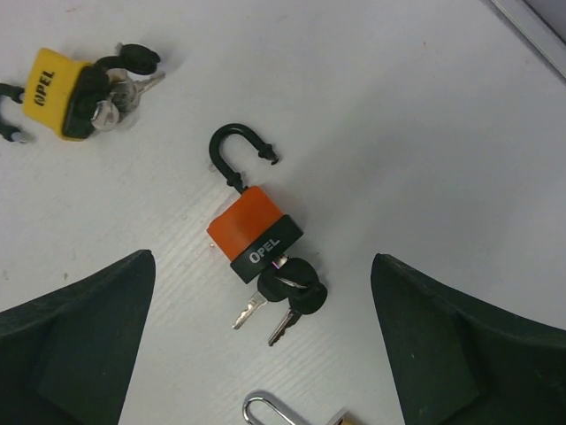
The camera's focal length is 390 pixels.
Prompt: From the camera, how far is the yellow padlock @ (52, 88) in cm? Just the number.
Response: 22.0

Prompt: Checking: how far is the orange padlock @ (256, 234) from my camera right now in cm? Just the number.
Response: 22.5

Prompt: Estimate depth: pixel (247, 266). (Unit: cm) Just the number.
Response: 22.5

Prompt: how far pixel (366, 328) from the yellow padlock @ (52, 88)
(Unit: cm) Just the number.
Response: 24.1

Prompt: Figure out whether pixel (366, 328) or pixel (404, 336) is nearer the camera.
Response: pixel (404, 336)

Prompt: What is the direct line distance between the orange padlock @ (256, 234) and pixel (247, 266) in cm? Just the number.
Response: 2.0

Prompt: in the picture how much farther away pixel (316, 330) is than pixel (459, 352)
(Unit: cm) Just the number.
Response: 16.6

